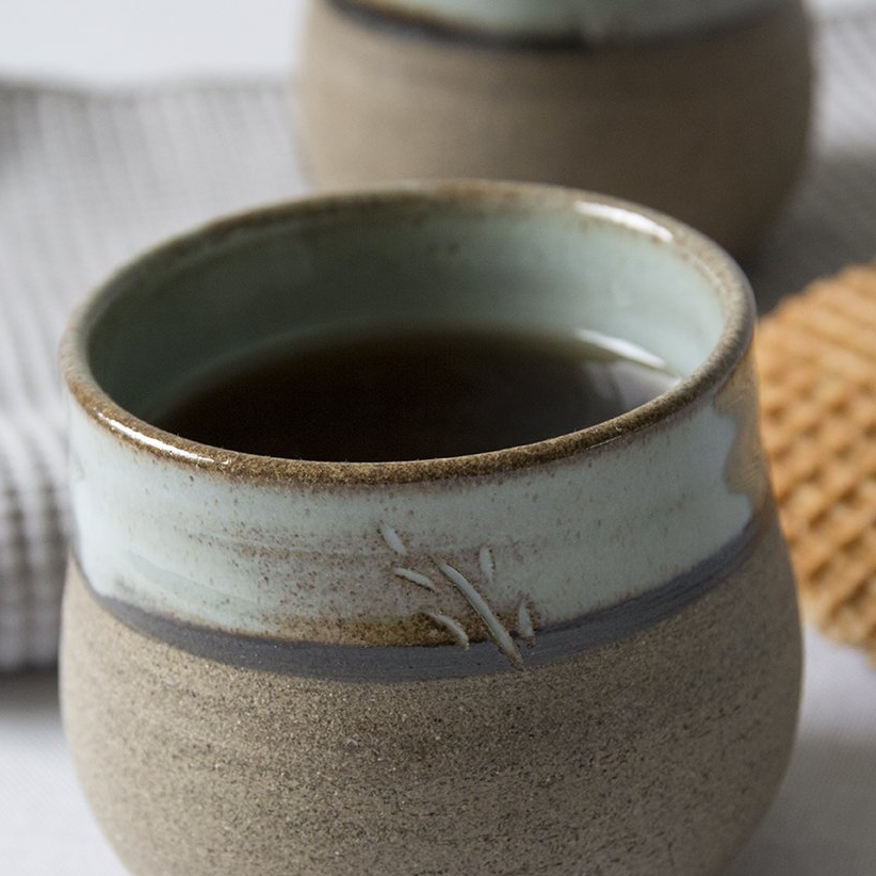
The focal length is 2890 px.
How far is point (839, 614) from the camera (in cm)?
41.6
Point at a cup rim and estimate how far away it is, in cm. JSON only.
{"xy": [416, 469], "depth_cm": 30.9}
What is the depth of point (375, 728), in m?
0.319
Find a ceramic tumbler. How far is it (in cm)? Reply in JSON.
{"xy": [424, 601], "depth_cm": 31.4}
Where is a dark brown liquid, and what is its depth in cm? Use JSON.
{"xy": [421, 395], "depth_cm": 38.1}
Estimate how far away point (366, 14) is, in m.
0.491
